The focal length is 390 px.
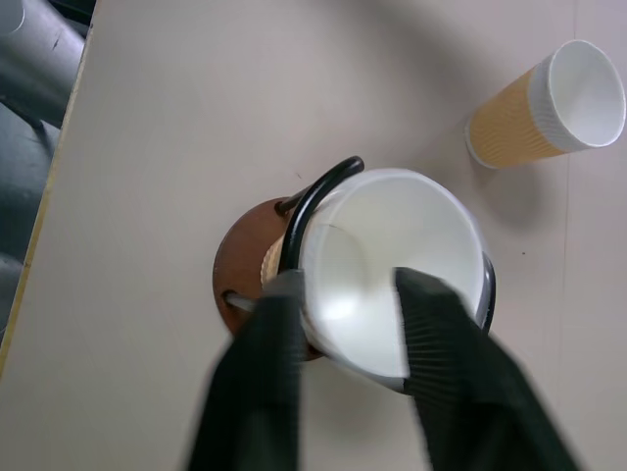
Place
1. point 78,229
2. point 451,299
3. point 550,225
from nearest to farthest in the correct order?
point 451,299, point 78,229, point 550,225

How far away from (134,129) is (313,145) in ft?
0.386

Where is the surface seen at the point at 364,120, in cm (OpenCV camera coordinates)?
(4.3, -8.8, 29.2)

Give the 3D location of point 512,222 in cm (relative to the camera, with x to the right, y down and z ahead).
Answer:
(17.7, -1.2, 33.3)

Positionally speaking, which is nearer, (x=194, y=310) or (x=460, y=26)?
(x=194, y=310)

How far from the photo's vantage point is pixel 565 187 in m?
0.359

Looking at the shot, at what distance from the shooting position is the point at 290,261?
137mm

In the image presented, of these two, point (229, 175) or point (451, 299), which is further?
point (229, 175)

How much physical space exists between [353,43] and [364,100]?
0.046m

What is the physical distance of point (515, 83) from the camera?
0.901 feet

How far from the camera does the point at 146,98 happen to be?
241 millimetres

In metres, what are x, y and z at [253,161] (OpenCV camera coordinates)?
(-0.037, -0.050, 0.259)

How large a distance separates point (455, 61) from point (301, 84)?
147mm

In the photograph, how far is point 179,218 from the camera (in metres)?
0.239

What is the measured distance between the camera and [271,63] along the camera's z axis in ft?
0.889

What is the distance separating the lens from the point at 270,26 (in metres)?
0.274

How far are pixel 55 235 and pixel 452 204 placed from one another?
211 mm

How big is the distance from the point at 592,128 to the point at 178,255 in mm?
289

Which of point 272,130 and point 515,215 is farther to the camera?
point 515,215

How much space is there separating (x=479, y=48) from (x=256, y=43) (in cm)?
20.5

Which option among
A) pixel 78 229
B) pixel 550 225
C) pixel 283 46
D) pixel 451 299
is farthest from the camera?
pixel 550 225

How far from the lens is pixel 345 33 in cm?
29.4

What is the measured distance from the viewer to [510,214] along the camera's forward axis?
33.3 centimetres
